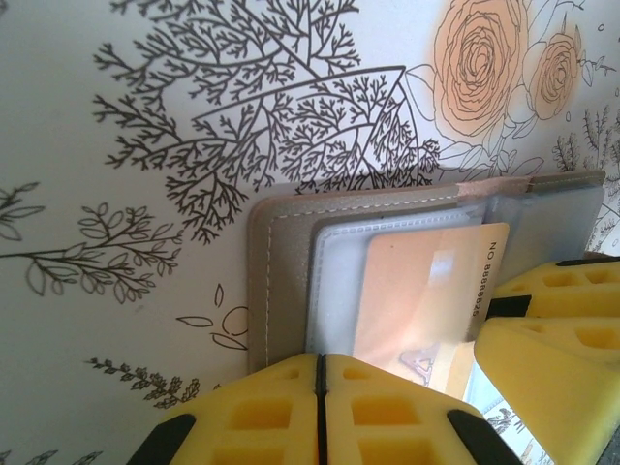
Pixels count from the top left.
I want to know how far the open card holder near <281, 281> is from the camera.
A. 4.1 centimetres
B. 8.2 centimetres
B

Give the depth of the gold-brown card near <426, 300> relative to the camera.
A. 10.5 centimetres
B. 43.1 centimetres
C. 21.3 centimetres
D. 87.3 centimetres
A

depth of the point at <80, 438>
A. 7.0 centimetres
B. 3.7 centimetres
A

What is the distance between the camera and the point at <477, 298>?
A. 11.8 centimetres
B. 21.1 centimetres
A

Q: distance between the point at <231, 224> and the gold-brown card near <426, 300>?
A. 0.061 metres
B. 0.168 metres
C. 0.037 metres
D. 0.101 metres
A

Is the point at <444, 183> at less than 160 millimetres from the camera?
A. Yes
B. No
A

